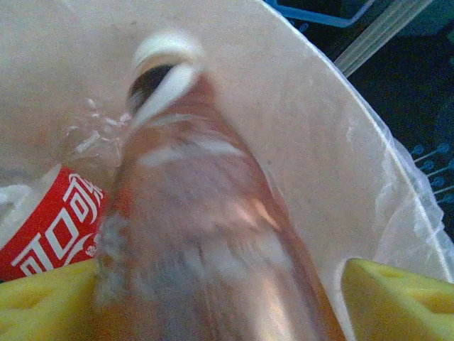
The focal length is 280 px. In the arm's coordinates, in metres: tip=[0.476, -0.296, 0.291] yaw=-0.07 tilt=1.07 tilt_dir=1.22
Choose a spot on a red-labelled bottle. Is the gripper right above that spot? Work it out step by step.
Red-labelled bottle: pixel (53, 227)
Going straight down, the gripper lands at: (230, 271)
Error right in the picture ≈ -0.063 m
Error up in the picture ≈ 0.024 m
Picture right, in the arm's axes = (cos(yaw), sin(yaw)) = (cos(-0.07), sin(-0.07)) = (0.998, -0.070)
Picture up, in the arm's axes = (-sin(yaw), cos(yaw)) = (0.070, 0.998)
Move = error right × picture right + error up × picture up = -0.063 × (0.998, -0.070) + 0.024 × (0.070, 0.998) = (-0.061, 0.028) m
Target = tip + move = (0.476, -0.296) + (-0.061, 0.028) = (0.415, -0.268) m
Distance to move = √((-0.061)² + 0.028²) = 0.067 m
Lined up (within 0.02 m)? 0.067 ≥ 0.02, so no
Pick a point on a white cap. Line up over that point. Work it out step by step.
White cap: pixel (169, 45)
Going straight down, the gripper lands at: (230, 271)
Error right in the picture ≈ -0.031 m
Error up in the picture ≈ 0.116 m
Picture right, in the arm's axes = (cos(yaw), sin(yaw)) = (cos(-0.07), sin(-0.07)) = (0.998, -0.070)
Picture up, in the arm's axes = (-sin(yaw), cos(yaw)) = (0.070, 0.998)
Move = error right × picture right + error up × picture up = -0.031 × (0.998, -0.070) + 0.116 × (0.070, 0.998) = (-0.023, 0.118) m
Target = tip + move = (0.476, -0.296) + (-0.023, 0.118) = (0.453, -0.178) m
Distance to move = √((-0.023)² + 0.118²) = 0.120 m
Already lined up (within 0.02 m)? 0.120 ≥ 0.02, so no
